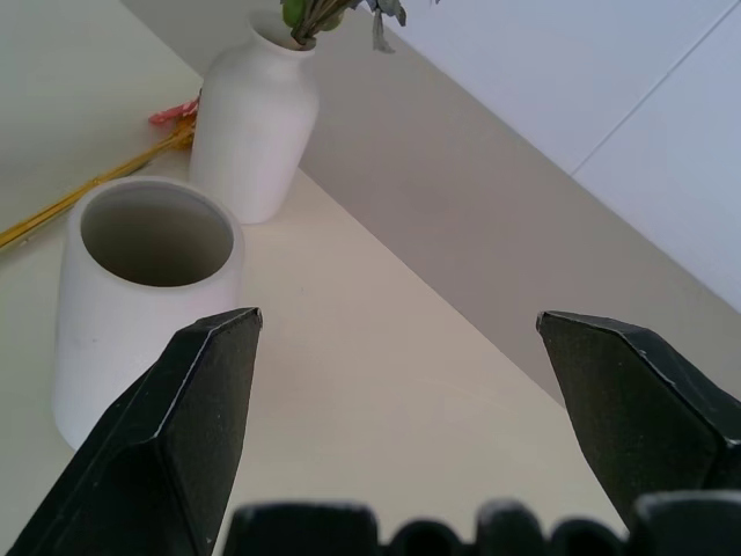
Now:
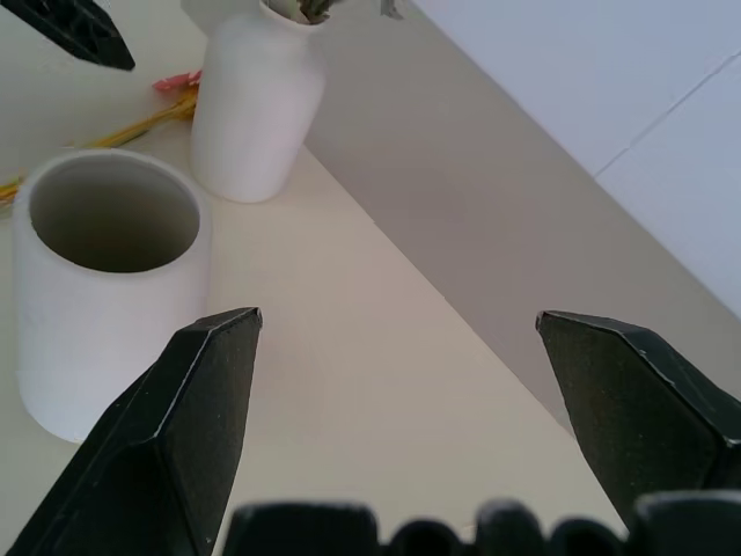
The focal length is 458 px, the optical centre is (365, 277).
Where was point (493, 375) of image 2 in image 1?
[498, 370]
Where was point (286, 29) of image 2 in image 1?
[278, 56]
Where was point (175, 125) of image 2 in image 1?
[173, 155]
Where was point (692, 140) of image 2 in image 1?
[660, 134]
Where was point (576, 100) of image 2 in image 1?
[547, 105]
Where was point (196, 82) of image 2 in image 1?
[189, 113]
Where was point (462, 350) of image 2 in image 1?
[466, 348]
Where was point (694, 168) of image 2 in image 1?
[664, 160]
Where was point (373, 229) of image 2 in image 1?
[369, 241]
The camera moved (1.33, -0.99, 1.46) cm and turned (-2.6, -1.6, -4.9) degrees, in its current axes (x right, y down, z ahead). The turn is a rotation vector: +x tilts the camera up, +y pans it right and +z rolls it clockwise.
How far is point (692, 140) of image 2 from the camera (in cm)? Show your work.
In image 1: (660, 134)
Lens distortion: small
Corrected for the turn = (660, 134) rotated by (2.6, 1.6, 4.9) degrees = (695, 135)
Shift in y = 135 - 140 = -5 px, too small to triangulate
Depth by eye ≈ 54.5 cm
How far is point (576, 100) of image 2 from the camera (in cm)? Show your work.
In image 1: (547, 105)
Lens distortion: small
Corrected for the turn = (547, 105) rotated by (2.6, 1.6, 4.9) degrees = (581, 96)
Shift in x = 581 - 576 = 5 px, too small to triangulate
Depth by eye ≈ 61.0 cm
